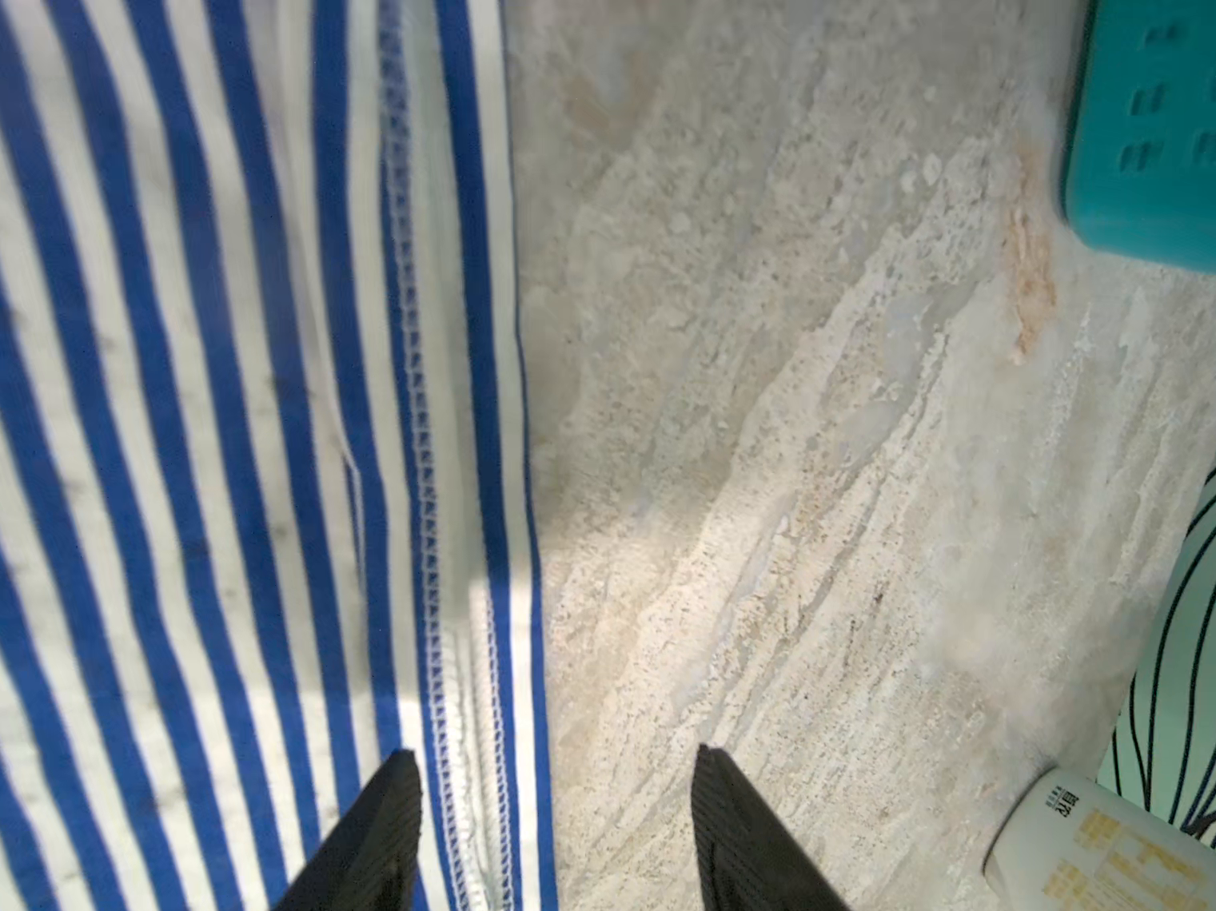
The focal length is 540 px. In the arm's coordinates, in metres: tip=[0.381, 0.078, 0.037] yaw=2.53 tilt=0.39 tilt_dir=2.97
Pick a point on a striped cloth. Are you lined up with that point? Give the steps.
Striped cloth: at (151, 547)
Spot straight below the gripper: (498, 667)
Gap right in the picture ≈ -0.059 m
Gap up in the picture ≈ 0.038 m
Picture right, in the arm's axes = (cos(yaw), sin(yaw)) = (cos(2.53), sin(2.53)) = (-0.819, 0.574)
Picture up, in the arm's axes = (-sin(yaw), cos(yaw)) = (-0.574, -0.819)
Move = gap right · picture right + gap up · picture up = -0.059 · (-0.819, 0.574) + 0.038 · (-0.574, -0.819) = (0.027, -0.065) m
Target = tip + move = (0.381, 0.078) + (0.027, -0.065) = (0.408, 0.013) m
Length of the move = √(0.027² + (-0.065)²) = 0.070 m
Lined up (within 0.02 m)? 0.070 ≥ 0.02, so no
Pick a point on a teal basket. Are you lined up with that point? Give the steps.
Teal basket: at (1185, 141)
Spot straight below the gripper: (498, 667)
Gap right in the picture ≈ 0.150 m
Gap up in the picture ≈ 0.105 m
Picture right, in the arm's axes = (cos(yaw), sin(yaw)) = (cos(2.53), sin(2.53)) = (-0.819, 0.574)
Picture up, in the arm's axes = (-sin(yaw), cos(yaw)) = (-0.574, -0.819)
Move = gap right · picture right + gap up · picture up = 0.150 · (-0.819, 0.574) + 0.105 · (-0.574, -0.819) = (-0.183, 0.000) m
Target = tip + move = (0.381, 0.078) + (-0.183, 0.000) = (0.198, 0.078) m
Length of the move = √((-0.183)² + 0.000²) = 0.183 m
Lined up (within 0.02 m)? 0.183 ≥ 0.02, so no
